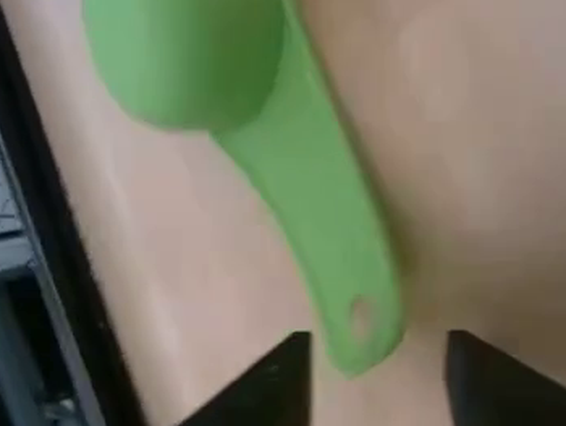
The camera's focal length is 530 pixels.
Input: Relative to my fingertips, how far to the side is the green cup at column 244, row 112? Reply in plain English.
Output: To be in line with the green cup at column 244, row 112, the fingertips should slide 3.5 cm left.
Input: In the gripper's frame, what's the up/down move from the current aim to the green cup at column 244, row 112? Reply in plain English.
Output: To line the gripper up with the green cup at column 244, row 112 in its own frame, it must move 4.6 cm up.
Input: From this vantage point, how far off is the green cup at column 244, row 112? Reply in plain English.
Output: From the lens, the green cup at column 244, row 112 is about 13.1 cm away.
